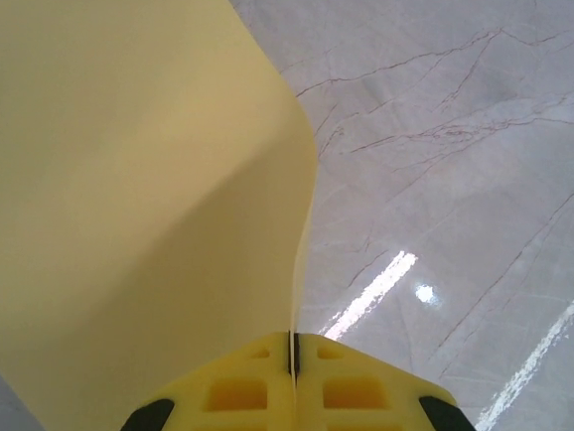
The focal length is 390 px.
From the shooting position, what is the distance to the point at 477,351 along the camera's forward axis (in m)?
0.135

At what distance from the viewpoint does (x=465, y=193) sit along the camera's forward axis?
0.138 metres

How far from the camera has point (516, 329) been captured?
0.460 ft

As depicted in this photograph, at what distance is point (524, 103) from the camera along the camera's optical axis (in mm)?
149

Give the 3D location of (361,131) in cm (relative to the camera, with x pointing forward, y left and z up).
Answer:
(12.8, -2.5, 2.8)

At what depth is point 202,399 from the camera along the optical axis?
65mm

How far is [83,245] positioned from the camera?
9.8cm

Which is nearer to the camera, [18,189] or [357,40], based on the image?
[18,189]

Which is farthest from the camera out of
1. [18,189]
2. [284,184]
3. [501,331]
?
[501,331]

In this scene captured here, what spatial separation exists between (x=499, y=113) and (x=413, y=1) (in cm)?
5.2

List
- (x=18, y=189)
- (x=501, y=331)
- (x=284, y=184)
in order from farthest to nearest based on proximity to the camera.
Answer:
(x=501, y=331), (x=284, y=184), (x=18, y=189)

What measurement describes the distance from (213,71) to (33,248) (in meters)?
0.066

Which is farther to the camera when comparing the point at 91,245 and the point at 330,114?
the point at 330,114

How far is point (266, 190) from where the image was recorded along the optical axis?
114 millimetres

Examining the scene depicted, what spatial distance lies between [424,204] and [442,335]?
0.045 m

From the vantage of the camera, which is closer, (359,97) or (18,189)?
(18,189)

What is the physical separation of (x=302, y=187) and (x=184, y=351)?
2.25 inches

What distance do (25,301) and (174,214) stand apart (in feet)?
0.134

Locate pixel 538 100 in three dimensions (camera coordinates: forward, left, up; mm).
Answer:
(152, -100, 46)

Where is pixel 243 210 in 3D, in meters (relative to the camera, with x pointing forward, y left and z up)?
(0.112, 0.012, 0.002)

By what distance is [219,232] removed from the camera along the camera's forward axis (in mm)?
109

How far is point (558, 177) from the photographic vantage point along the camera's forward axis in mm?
152

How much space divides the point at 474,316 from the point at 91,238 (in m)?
0.124
